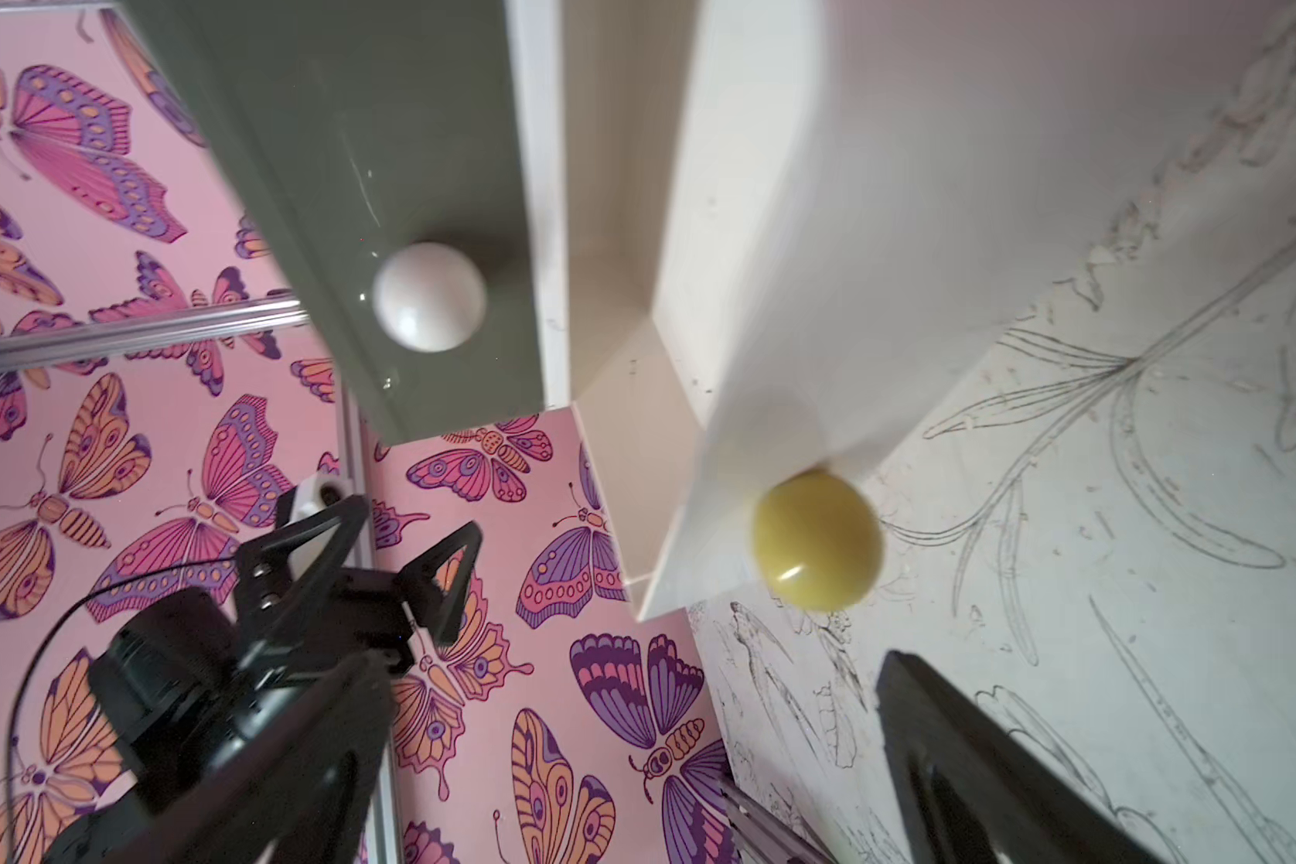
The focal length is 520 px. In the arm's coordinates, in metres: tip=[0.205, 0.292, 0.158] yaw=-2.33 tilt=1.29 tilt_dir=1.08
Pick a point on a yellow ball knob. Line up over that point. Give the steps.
Yellow ball knob: at (816, 537)
Where the gripper would land: (1228, 492)
Error right in the picture ≈ -0.012 m
Error up in the picture ≈ 0.010 m (measured parallel to the ground, though from here the point appears below the landing spot)
Picture right, in the arm's axes = (cos(yaw), sin(yaw)) = (cos(-2.33), sin(-2.33)) = (-0.688, -0.725)
Picture up, in the arm's axes = (-sin(yaw), cos(yaw)) = (0.725, -0.688)
Move = error right × picture right + error up × picture up = -0.012 × (-0.688, -0.725) + 0.010 × (0.725, -0.688) = (0.016, 0.002) m
Target = tip + move = (0.205, 0.292) + (0.016, 0.002) = (0.221, 0.294) m
Distance to move = √(0.016² + 0.002²) = 0.016 m
Lined up already (within 0.02 m)? 0.016 < 0.02, so yes
